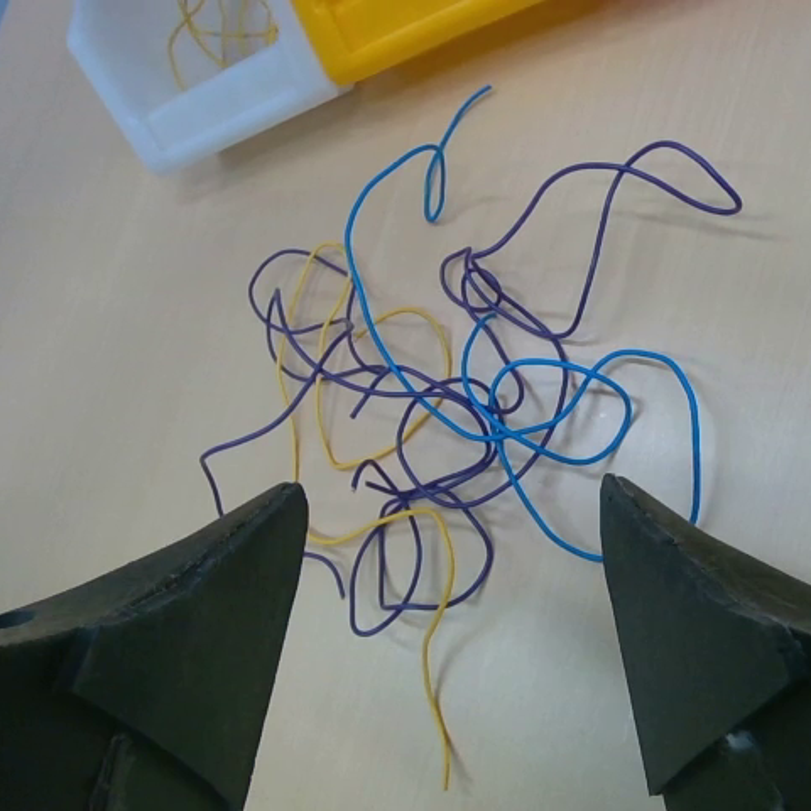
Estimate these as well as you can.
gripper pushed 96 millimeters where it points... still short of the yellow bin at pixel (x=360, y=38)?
Yes.
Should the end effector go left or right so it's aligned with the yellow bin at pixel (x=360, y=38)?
Left.
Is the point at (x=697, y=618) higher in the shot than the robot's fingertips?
No.
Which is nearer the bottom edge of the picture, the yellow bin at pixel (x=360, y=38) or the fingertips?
The fingertips.
